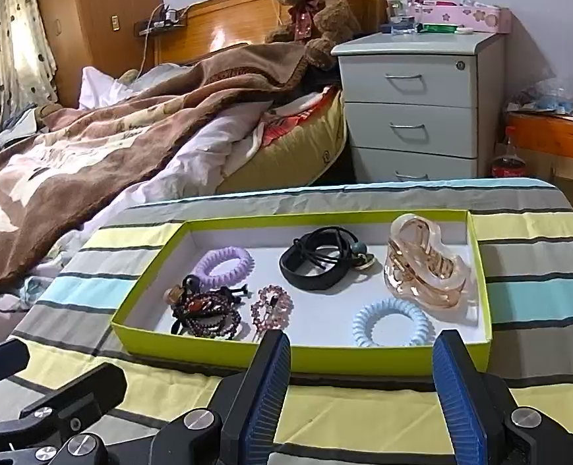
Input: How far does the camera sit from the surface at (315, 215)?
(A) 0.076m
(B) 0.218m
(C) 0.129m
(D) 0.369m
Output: (D) 0.369m
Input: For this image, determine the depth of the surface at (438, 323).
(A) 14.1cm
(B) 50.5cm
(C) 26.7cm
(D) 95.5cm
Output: (C) 26.7cm
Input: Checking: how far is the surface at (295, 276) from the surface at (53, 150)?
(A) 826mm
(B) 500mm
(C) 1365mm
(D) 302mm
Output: (C) 1365mm
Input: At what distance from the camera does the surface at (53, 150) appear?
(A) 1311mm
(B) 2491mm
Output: (A) 1311mm
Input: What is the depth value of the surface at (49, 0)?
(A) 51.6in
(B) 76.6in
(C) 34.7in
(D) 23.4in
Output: (B) 76.6in
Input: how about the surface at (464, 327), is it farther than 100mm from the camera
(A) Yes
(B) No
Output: (A) Yes
